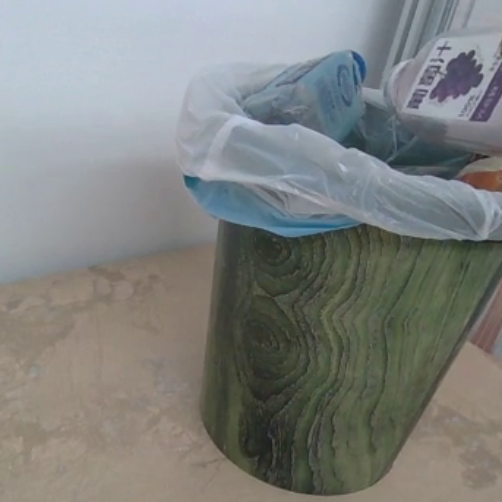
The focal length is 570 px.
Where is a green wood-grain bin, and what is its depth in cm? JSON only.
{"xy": [338, 330], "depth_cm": 36.4}
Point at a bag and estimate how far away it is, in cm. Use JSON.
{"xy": [280, 179], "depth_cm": 29.8}
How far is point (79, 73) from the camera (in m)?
0.572
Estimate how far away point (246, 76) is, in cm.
40.2
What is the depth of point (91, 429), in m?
0.472
